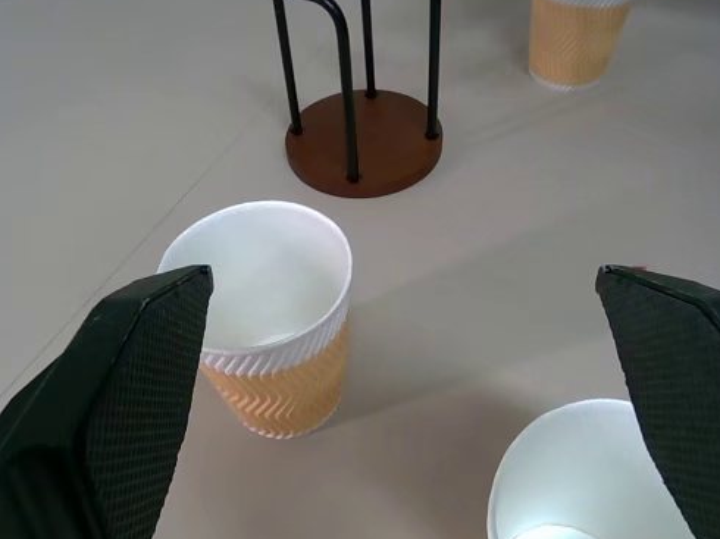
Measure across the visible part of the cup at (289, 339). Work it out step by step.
Physical size ≈ 10.2 cm
Opposite edges: (232, 207), (324, 420)
Apparent size = √((324 - 232)² + (420 - 207)²) = 232 px
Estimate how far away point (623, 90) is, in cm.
40.5
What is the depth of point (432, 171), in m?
0.37
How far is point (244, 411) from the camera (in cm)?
23.1
